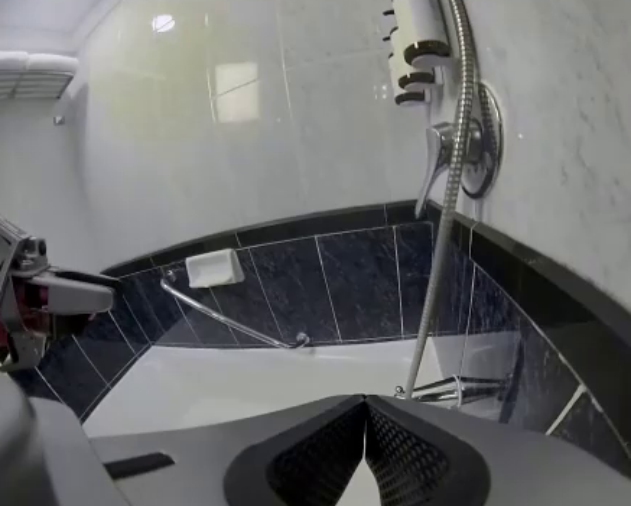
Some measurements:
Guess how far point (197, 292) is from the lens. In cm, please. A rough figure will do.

About 86 cm.

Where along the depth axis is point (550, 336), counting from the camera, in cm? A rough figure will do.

Somewhere near 10 cm.

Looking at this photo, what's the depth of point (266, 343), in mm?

About 863 mm from the camera.

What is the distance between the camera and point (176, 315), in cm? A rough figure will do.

95 cm, roughly.

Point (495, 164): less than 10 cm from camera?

no

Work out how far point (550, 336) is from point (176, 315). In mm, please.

Roughly 1212 mm in a straight line.

